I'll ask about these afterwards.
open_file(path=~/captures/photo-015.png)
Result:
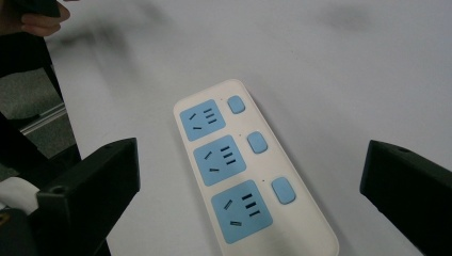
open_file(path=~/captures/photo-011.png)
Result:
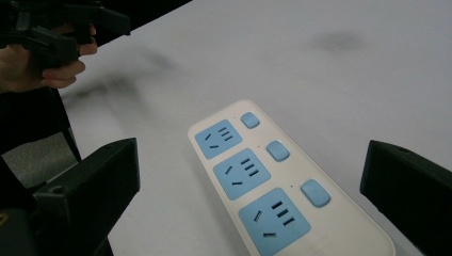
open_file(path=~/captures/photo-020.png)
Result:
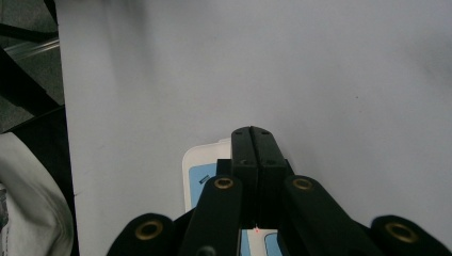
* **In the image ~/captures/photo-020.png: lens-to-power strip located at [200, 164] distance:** 165 millimeters
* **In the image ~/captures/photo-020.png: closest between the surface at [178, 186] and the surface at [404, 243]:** The surface at [404, 243]
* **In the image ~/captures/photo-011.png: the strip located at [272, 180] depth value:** 162 millimeters
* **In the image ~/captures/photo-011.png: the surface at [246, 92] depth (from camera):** 281 millimeters
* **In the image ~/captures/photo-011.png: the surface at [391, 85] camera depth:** 229 millimeters
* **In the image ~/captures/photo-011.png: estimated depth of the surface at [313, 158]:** 198 millimeters
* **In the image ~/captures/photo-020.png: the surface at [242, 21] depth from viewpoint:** 238 millimeters
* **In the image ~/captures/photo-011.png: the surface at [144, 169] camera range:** 241 millimeters
